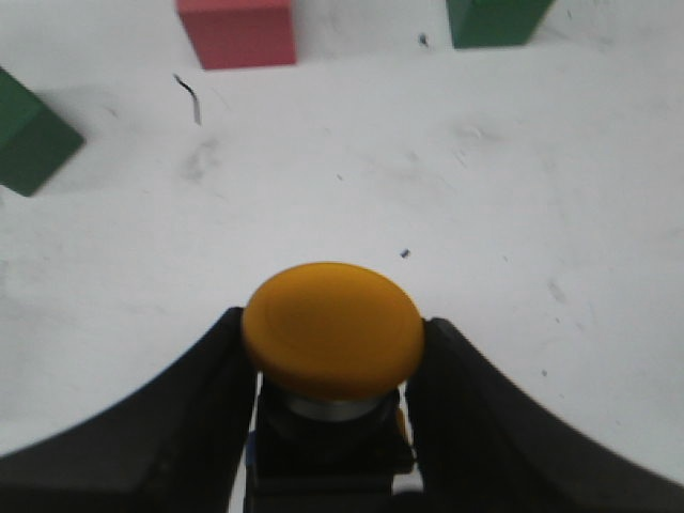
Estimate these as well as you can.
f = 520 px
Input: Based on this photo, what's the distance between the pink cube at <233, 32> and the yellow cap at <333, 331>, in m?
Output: 0.241
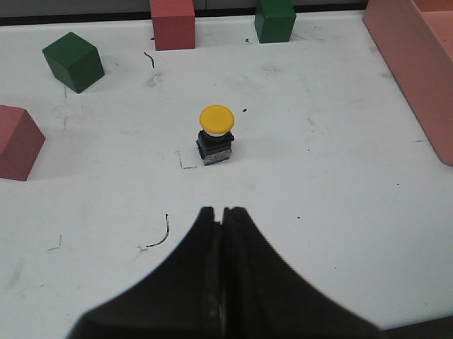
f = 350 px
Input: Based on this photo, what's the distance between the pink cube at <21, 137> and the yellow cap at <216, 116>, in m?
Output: 0.212
